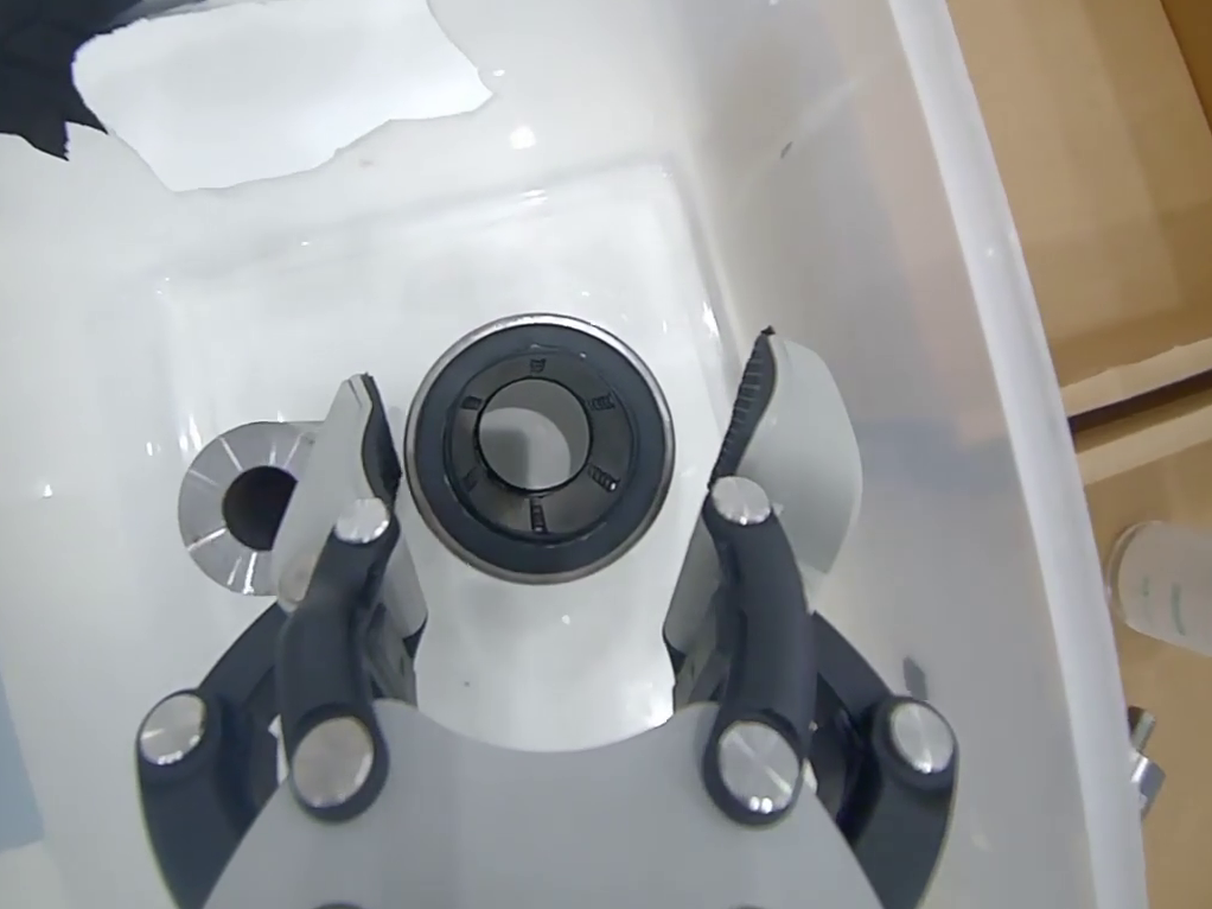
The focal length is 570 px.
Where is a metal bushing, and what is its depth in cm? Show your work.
Location: (240, 481)
Endpoints: (217, 581), (258, 423)
Apparent size = √((258 - 217)² + (581 - 423)²) = 163 px
Actual size ≈ 3.5 cm
Depth = focal length × actual size / apparent size = 570 × 3.5 / 163 = 12.2 cm
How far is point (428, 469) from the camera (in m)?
0.106
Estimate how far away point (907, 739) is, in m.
0.066
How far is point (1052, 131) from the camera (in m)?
0.191
